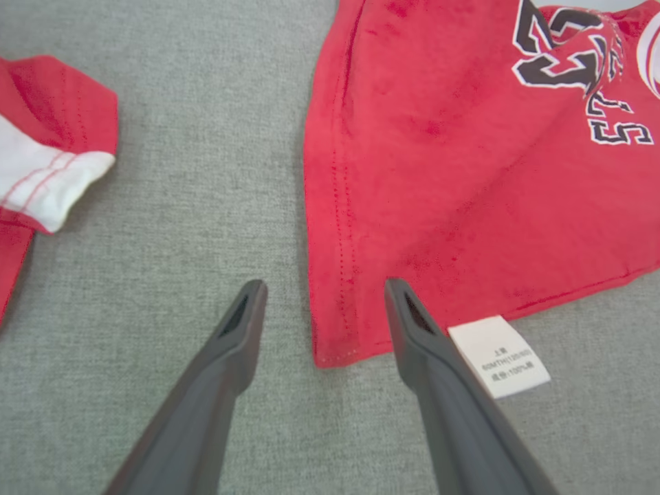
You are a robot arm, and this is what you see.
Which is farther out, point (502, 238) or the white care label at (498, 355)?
Farther: point (502, 238)
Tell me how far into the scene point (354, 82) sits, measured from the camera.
I'd estimate 15.8 centimeters.
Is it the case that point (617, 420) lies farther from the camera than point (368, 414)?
yes
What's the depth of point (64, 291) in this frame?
10.5 centimeters from the camera.
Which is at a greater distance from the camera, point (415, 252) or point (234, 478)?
I think point (415, 252).
